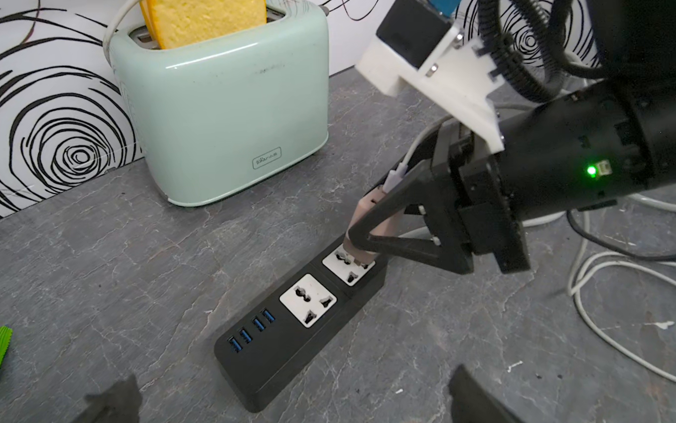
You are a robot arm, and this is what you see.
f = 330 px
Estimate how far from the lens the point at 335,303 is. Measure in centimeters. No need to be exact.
27 centimeters.
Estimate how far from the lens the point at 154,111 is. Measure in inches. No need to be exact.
11 inches.
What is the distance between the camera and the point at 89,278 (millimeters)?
298 millimeters.
